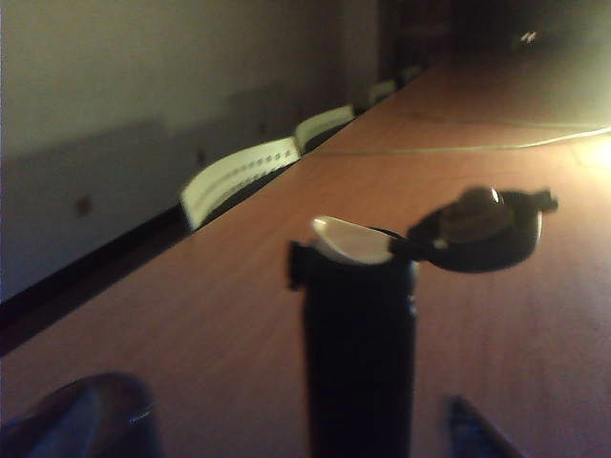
Question: So how far away from us is the pale spout at (348, 239) in this picture? Answer in a sentence.
Answer: From where the picture was taken, the pale spout at (348, 239) is about 22.4 cm away.

Question: Guess how far the thermos cup at (360, 363) is from the lens. Answer in a sentence.
Answer: The thermos cup at (360, 363) appears at a camera distance of 22.1 cm.

Question: Point (572, 416) is how far from the pale spout at (348, 239)? Answer in a sentence.
Answer: The actual distance between the pale spout at (348, 239) and point (572, 416) is close to 29.2 cm.

Question: Depth check: which is nearer the camera, point (572, 416) or point (327, 349)? Answer in a sentence.
Answer: In this photo, of point (572, 416) and point (327, 349), the one closer to the camera is point (327, 349).

Question: Which of the two, point (531, 339) or point (355, 391), is further from the camera? Answer in a sentence.
Answer: Between point (531, 339) and point (355, 391), the object deeper in the scene is point (531, 339).

Question: Point (153, 412) — depth? Answer in a sentence.
Answer: Point (153, 412) lies at roughly 40.5 cm from the camera.

Question: Are the camera and point (525, 134) separated by more than 100 cm? Return a boolean.
Answer: true

